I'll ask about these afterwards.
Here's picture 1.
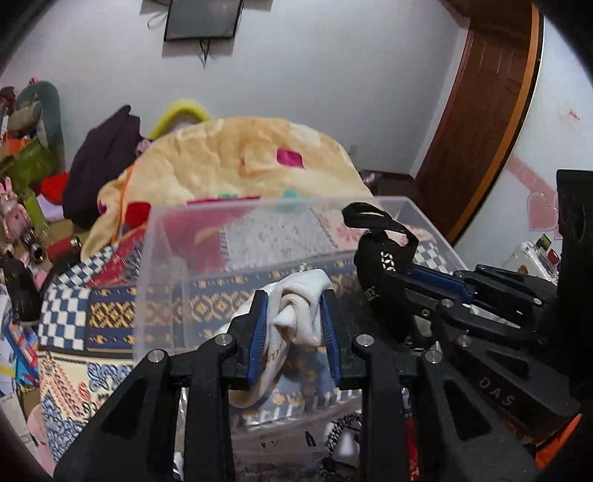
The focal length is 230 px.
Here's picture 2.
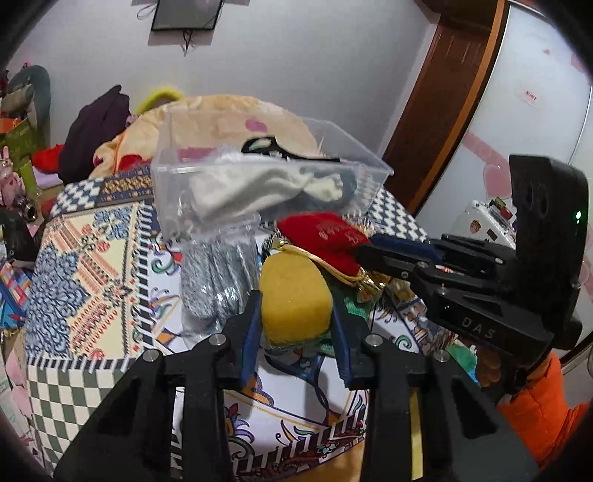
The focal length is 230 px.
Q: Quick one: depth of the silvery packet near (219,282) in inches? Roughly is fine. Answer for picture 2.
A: 6
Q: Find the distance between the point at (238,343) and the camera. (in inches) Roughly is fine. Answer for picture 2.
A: 3
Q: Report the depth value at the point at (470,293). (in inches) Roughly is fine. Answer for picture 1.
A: 4
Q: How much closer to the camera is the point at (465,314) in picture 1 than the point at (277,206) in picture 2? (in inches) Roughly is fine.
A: 6
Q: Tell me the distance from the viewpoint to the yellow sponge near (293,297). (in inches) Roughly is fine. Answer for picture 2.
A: 4
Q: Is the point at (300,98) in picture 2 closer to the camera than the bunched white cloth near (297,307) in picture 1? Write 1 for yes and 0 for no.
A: 0
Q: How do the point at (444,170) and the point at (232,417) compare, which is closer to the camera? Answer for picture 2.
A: point at (232,417)
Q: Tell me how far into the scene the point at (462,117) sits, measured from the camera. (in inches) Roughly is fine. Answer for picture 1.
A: 56
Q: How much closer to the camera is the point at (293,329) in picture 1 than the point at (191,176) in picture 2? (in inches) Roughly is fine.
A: 2
